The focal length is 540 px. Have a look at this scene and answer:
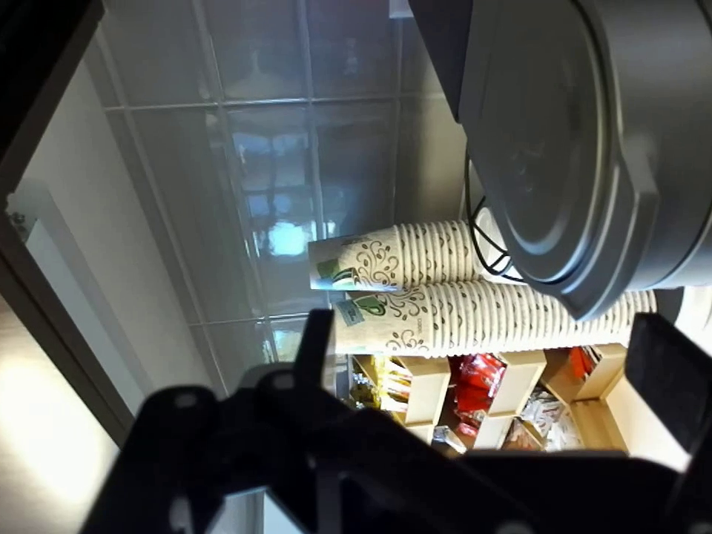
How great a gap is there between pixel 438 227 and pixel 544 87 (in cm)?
48.5

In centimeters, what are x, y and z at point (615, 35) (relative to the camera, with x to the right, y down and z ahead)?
(7.7, -6.9, 15.9)

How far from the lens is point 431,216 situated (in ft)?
2.670

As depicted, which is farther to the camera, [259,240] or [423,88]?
[259,240]

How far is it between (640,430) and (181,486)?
792 mm

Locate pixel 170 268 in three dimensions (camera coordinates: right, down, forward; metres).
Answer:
(-0.281, 0.002, 0.841)

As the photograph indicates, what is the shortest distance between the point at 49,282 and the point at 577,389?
75.0 cm

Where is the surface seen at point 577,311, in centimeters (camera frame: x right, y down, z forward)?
(7.9, 1.6, 19.1)

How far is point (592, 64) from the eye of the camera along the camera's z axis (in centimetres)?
16.3

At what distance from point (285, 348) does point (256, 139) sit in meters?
0.473

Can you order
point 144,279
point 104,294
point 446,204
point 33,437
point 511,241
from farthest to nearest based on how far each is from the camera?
point 446,204
point 144,279
point 104,294
point 33,437
point 511,241

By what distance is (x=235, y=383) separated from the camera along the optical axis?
3.624 feet

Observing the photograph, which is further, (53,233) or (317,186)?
(317,186)

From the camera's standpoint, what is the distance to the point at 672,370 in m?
0.132

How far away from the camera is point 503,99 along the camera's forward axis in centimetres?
23.8

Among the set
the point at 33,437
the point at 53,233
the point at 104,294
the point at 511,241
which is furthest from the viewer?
the point at 104,294

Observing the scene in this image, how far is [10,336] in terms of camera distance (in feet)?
1.215

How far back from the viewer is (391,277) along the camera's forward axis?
26.26 inches

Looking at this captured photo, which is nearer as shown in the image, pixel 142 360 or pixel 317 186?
pixel 142 360

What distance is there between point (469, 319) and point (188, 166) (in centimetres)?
40.2

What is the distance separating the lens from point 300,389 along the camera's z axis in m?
0.113

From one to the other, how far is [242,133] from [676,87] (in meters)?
0.580

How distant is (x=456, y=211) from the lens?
0.811 m
